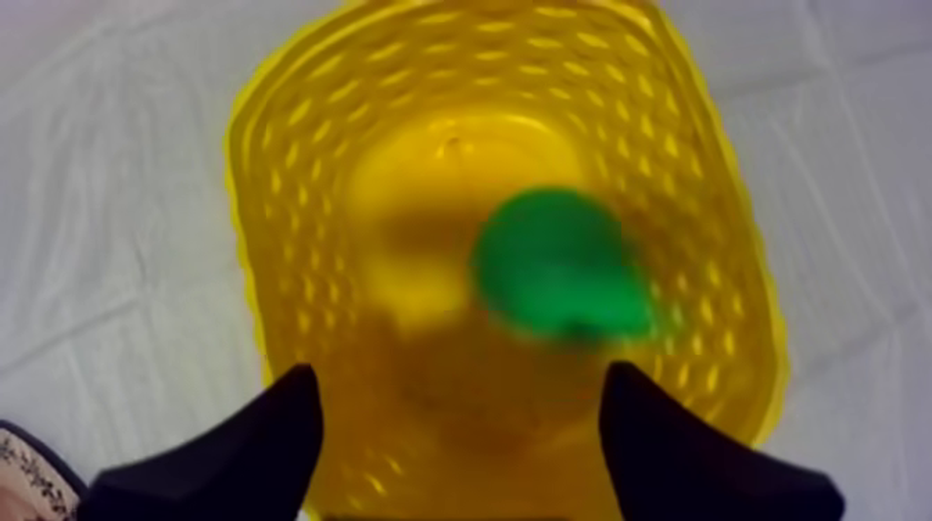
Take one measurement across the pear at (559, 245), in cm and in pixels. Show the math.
Real size: about 8.4 cm
Opposite edges: (553, 186), (570, 344)
Size in the image = sqrt((570 - 553)^2 + (344 - 186)^2) = 159 px
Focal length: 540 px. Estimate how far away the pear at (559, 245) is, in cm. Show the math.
Depth = focal length * real size / size in the image = 540 * 8.4 / 159 = 28.5 cm
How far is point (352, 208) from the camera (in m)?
0.274
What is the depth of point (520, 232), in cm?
28.0
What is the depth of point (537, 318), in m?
0.273
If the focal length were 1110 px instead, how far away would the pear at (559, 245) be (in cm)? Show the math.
Depth = focal length * real size / size in the image = 1110 * 8.4 / 159 = 58.6 cm
